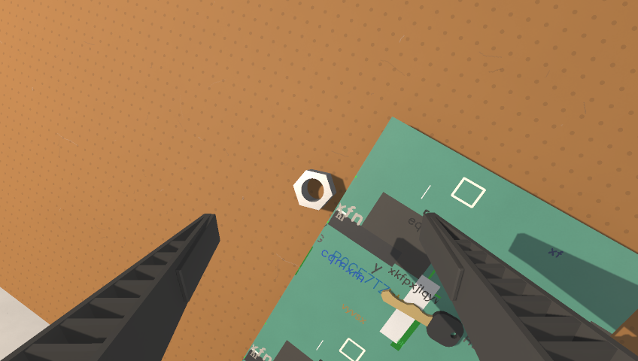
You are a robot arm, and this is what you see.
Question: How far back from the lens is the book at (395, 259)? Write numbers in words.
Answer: seven inches

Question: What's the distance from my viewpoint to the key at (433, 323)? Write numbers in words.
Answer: seven inches

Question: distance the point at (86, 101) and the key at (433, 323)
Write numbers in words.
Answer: fourteen inches

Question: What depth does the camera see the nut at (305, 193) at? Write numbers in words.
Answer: eight inches

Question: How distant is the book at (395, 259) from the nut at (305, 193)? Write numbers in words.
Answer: three inches

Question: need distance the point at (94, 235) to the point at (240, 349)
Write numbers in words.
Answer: seven inches

